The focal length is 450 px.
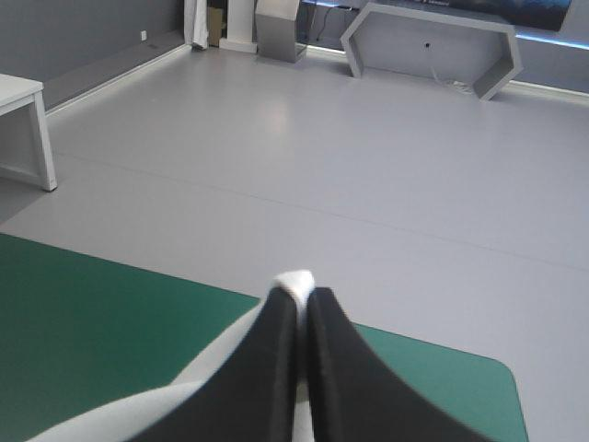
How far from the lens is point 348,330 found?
0.306 ft

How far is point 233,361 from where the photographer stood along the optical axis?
0.082m

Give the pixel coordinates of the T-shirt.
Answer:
(296,281)

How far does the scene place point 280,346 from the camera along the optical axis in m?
0.089

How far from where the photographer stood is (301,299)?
0.376ft

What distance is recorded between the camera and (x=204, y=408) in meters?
0.070

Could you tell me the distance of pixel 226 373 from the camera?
0.082 m
